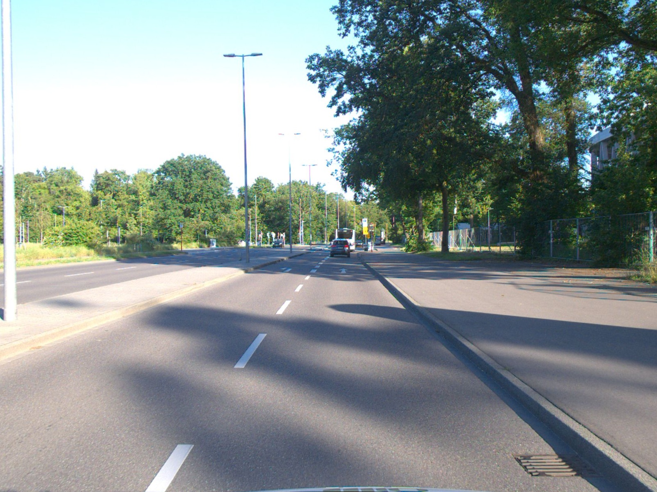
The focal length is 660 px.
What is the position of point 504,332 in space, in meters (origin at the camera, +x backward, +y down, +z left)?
(-10.18, 1.27, -2.72)

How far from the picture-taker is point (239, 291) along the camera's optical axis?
19.6 m

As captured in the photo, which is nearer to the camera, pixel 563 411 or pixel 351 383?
pixel 563 411

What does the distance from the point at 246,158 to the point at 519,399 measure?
3524 centimetres

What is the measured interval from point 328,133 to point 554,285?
49136mm

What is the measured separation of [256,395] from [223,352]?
2.61 m

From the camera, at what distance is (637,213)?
2601 cm

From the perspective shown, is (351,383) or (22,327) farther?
(22,327)

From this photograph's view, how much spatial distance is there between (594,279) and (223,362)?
14.6 metres

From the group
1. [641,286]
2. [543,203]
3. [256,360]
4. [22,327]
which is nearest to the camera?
[256,360]

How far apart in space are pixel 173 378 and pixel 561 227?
30.1 m

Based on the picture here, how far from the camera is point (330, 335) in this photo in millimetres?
10826

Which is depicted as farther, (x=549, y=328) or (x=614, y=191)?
(x=614, y=191)

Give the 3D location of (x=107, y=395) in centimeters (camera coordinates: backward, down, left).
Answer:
(-655, 140, 217)

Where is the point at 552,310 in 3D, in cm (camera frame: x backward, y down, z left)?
(-1263, 118, -429)

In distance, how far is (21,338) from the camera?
925cm

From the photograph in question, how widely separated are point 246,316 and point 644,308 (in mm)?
7643

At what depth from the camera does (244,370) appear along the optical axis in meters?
7.88

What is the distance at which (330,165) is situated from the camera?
213 ft

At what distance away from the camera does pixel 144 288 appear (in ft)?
60.6

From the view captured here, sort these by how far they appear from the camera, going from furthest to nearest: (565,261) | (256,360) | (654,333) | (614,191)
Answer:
(565,261), (614,191), (654,333), (256,360)

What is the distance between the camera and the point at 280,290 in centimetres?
1989

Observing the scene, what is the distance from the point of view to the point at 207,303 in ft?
52.5
